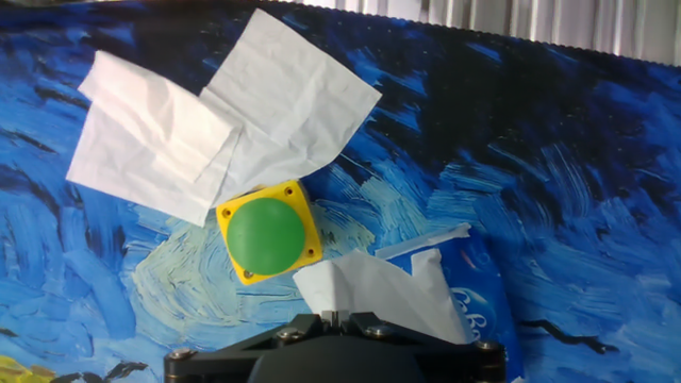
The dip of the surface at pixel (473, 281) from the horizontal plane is 29°.
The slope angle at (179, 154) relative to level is 2°.
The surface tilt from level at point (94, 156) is 2°.
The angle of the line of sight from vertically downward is 1°.
